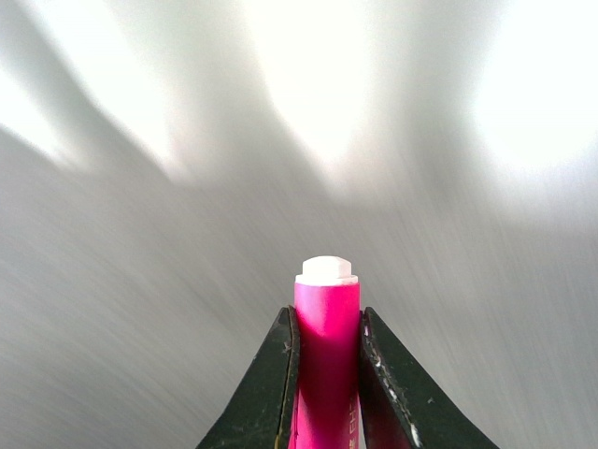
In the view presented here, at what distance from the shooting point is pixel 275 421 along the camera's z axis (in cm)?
6.3

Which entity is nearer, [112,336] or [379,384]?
[379,384]

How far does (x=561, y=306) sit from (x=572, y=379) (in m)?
0.055

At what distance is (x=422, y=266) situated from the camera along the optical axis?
338 millimetres

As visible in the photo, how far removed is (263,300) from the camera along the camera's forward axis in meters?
0.343

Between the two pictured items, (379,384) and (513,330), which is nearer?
(379,384)

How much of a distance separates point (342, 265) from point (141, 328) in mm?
289

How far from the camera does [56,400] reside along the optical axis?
30.5cm

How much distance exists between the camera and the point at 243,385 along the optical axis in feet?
0.233

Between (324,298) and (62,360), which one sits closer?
(324,298)

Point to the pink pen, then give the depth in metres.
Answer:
[326,356], 0.088 metres

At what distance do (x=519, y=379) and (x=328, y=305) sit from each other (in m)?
0.259

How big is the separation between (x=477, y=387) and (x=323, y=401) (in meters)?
0.239

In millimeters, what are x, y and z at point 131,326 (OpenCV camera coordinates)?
(-138, 84, 336)

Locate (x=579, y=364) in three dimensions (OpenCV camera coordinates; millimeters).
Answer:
(190, 95, 286)

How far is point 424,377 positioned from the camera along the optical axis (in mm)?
75

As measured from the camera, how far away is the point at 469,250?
0.332m

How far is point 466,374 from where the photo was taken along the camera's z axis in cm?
29.2
